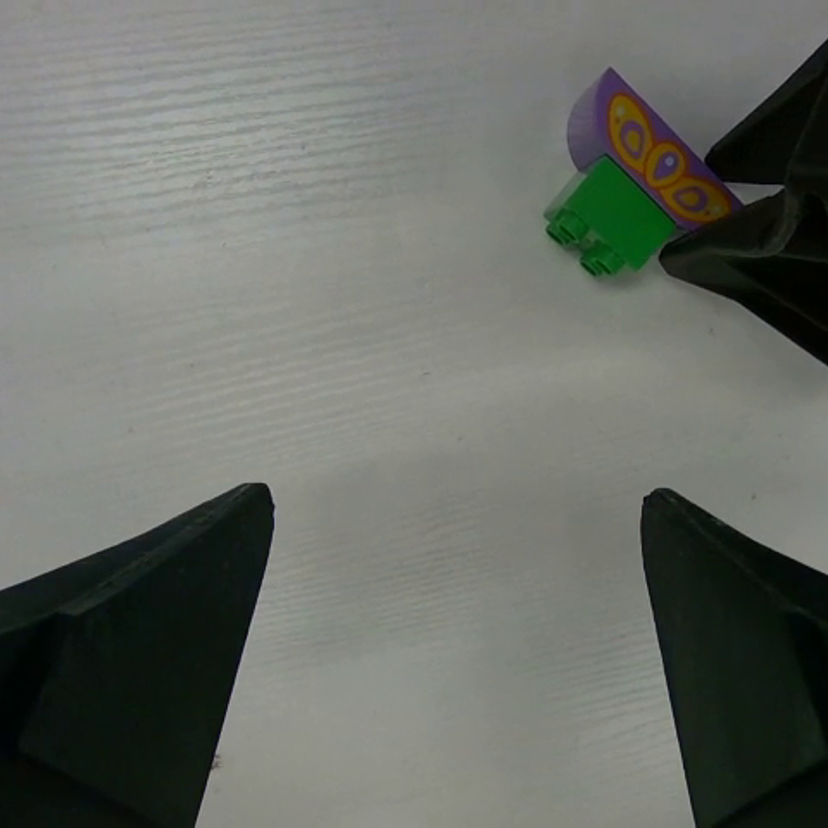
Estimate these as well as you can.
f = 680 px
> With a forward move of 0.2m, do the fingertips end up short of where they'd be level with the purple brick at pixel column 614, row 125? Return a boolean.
false
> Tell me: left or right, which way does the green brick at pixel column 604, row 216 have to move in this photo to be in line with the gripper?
left
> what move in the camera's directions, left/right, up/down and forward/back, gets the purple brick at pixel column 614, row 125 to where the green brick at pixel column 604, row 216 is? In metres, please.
left 0.002m, down 0.026m and forward 0.005m
